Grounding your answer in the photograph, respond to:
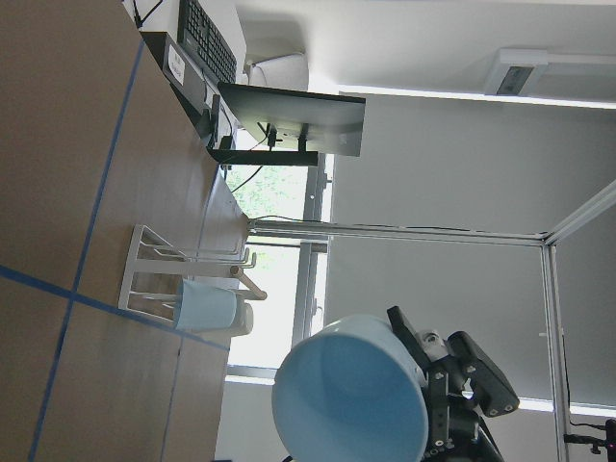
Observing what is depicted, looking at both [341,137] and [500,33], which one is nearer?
[341,137]

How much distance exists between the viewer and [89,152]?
0.567 metres

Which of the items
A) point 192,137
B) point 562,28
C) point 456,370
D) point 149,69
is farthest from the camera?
point 562,28

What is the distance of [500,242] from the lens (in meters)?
1.347

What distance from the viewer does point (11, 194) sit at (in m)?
0.442

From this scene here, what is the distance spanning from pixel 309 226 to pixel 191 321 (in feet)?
2.507

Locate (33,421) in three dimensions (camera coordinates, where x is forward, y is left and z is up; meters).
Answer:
(0.492, 0.305, -0.208)

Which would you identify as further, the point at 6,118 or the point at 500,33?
the point at 500,33

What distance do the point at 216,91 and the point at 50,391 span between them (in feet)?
3.364

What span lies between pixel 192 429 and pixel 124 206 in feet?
1.964

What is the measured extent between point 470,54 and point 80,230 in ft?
7.795

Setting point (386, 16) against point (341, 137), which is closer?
point (341, 137)

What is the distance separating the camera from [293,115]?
1040 mm

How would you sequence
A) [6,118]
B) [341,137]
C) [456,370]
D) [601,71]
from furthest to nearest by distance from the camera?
[601,71]
[341,137]
[6,118]
[456,370]

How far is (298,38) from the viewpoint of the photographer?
239.6cm

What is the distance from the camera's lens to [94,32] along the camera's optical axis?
0.560 meters

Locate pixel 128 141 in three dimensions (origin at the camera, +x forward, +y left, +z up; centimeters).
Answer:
(65.9, 26.5, 13.5)

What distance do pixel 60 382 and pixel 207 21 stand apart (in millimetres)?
998

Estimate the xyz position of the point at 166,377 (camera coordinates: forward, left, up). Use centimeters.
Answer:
(85.0, 27.0, -27.4)

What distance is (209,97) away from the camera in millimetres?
1272

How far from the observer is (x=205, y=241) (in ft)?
3.368

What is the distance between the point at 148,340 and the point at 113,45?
46.8cm

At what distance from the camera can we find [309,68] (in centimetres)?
262.1
